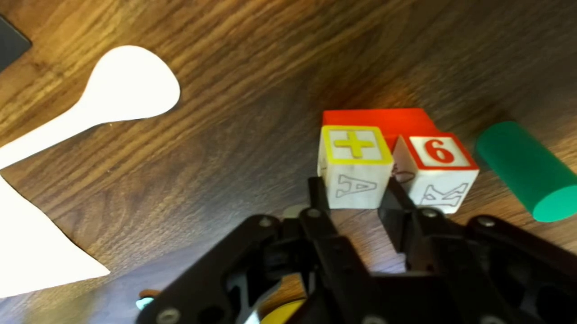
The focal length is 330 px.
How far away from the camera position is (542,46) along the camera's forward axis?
177mm

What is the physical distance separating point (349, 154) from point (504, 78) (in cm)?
11.2

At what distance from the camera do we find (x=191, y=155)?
20.8cm

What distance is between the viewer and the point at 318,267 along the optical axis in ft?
0.316

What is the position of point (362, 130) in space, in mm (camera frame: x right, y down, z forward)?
(35, -16, 162)

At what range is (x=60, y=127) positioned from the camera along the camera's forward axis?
178mm

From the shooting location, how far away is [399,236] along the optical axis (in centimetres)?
13.8

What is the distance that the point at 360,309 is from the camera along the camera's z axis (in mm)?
72

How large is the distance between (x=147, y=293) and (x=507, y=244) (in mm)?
302

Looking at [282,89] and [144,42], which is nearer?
[144,42]

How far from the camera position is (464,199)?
9.95 inches

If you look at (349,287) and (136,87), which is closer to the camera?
(349,287)

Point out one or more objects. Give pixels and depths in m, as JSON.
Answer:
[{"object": "orange-red block", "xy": [383, 117], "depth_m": 0.186}, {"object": "white spoon", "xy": [131, 85], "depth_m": 0.166}, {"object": "plus", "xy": [356, 143], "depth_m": 0.154}]

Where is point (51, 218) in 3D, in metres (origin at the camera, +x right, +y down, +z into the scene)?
(-0.171, 0.039, 0.237)

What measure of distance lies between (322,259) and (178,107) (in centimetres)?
13.2

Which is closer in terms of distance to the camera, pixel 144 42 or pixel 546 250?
pixel 546 250

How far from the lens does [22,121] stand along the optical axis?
0.607ft

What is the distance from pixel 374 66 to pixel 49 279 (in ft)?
1.024
